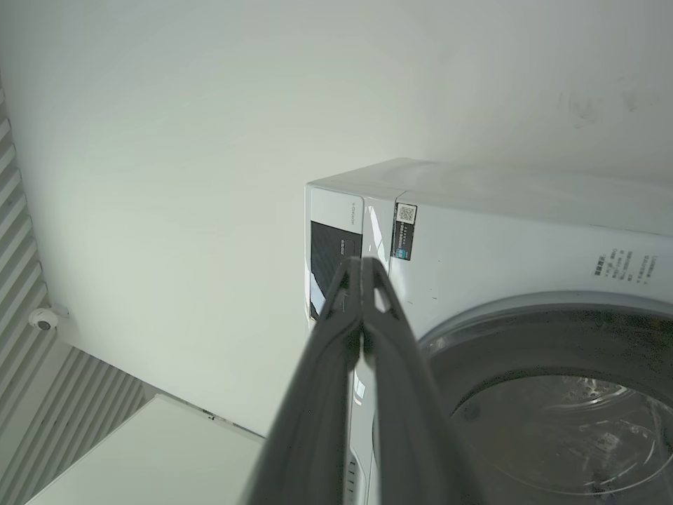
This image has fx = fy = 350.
Input: Let me know the depth of the spot at (148, 167).
[A] 1.22 m [B] 0.31 m [C] 0.62 m [D] 0.16 m
Output: A
Input: Give me the depth of the spot at (496, 191).
[A] 0.46 m [B] 0.27 m [C] 1.29 m [D] 0.77 m
Output: A
Input: Camera distance of the spot at (128, 456)?
[A] 0.72 m [B] 1.42 m
Output: B
